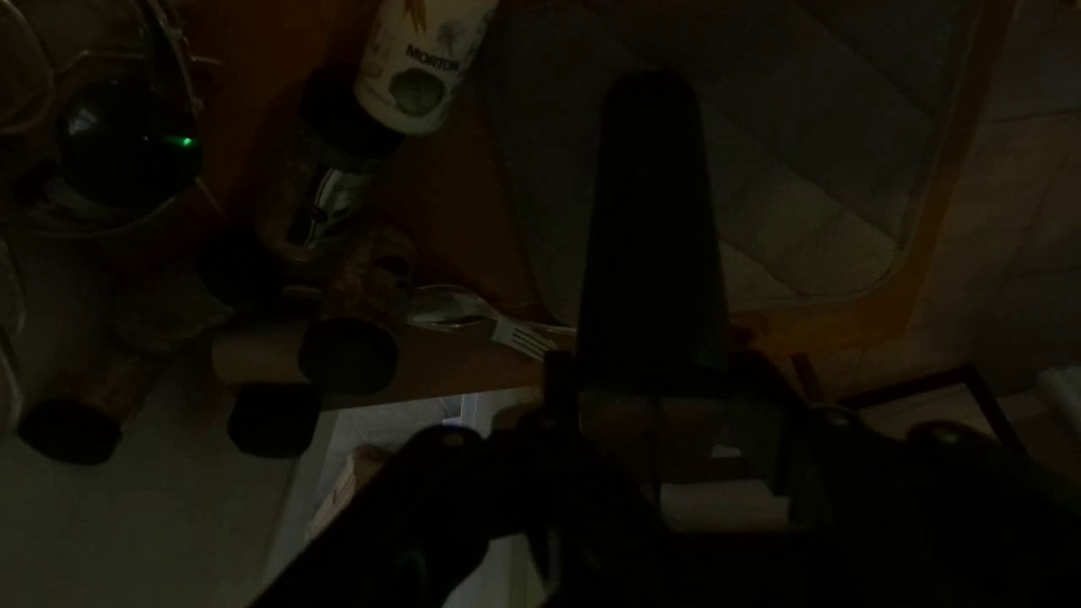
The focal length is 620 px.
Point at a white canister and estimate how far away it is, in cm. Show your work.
Location: (426, 36)
Opposite edges: (371, 32), (464, 73)
Span in pixels = √((464 − 371)² + (73 − 32)²) = 102 px
Actual span ≈ 3.8 cm
Distance = focal length × actual span / span in pixels = 620 × 3.8 / 102 = 23.1 cm
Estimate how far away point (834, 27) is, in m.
0.259
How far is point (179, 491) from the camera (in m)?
0.382
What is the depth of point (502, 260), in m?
0.356
